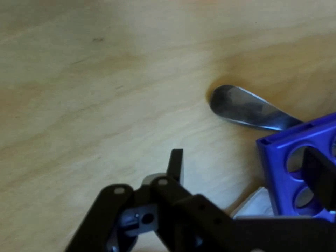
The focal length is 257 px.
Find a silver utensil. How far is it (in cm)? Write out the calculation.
Position in the image: (248, 106)
Edges: (250, 126), (260, 97)
Span in pixels = √((260 - 250)² + (126 - 97)²) = 31 px
Physical span ≈ 2.3 cm
Depth = focal length · physical span / span in pixels = 257 · 2.3 / 31 = 19.1 cm
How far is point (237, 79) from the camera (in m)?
0.184
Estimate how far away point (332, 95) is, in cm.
20.1
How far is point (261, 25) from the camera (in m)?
0.174
